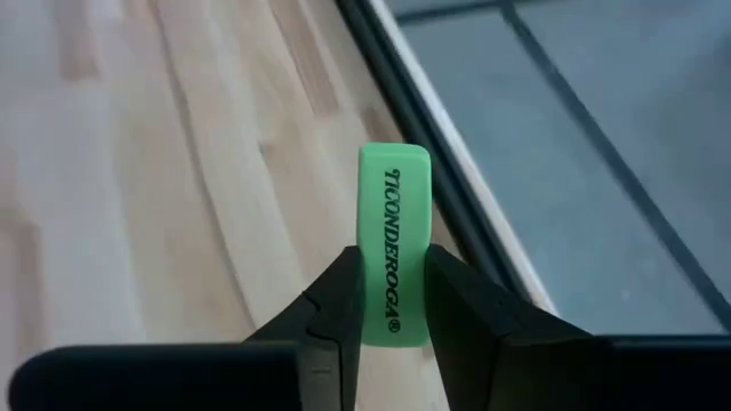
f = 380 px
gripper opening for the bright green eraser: 19 millimeters.
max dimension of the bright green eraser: 55 millimeters.
